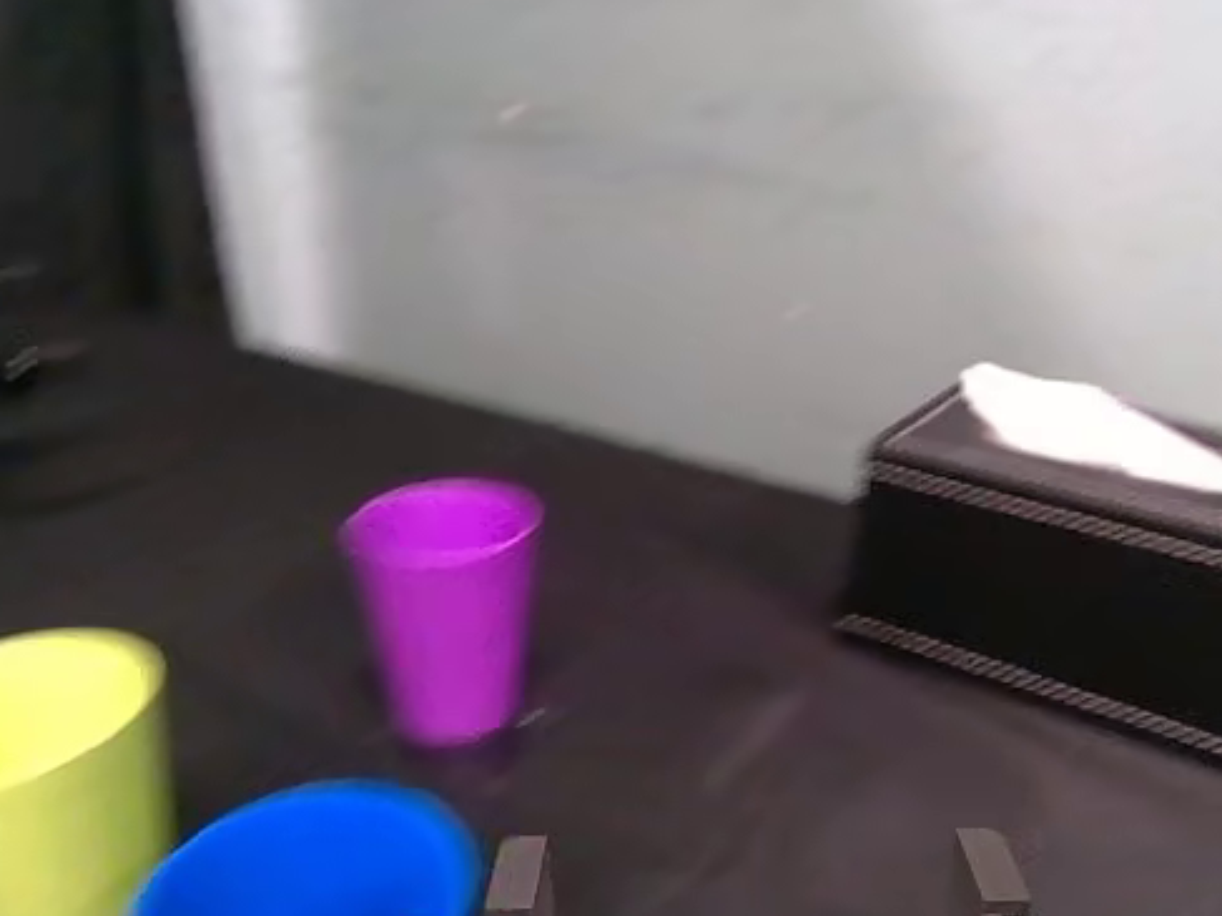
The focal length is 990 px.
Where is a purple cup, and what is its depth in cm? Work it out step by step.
Location: (437, 535)
Endpoints: (429, 481), (501, 727)
Apparent size = sqrt((501 - 429)^2 + (727 - 481)^2) = 256 px
Physical size ≈ 9.8 cm
Distance from the camera = focal length * physical size / apparent size = 990 * 9.8 / 256 = 37.9 cm
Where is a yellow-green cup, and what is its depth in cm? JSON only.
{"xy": [23, 799], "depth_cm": 22.0}
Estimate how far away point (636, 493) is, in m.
0.583
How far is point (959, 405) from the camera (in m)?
0.454
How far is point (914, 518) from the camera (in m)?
0.404
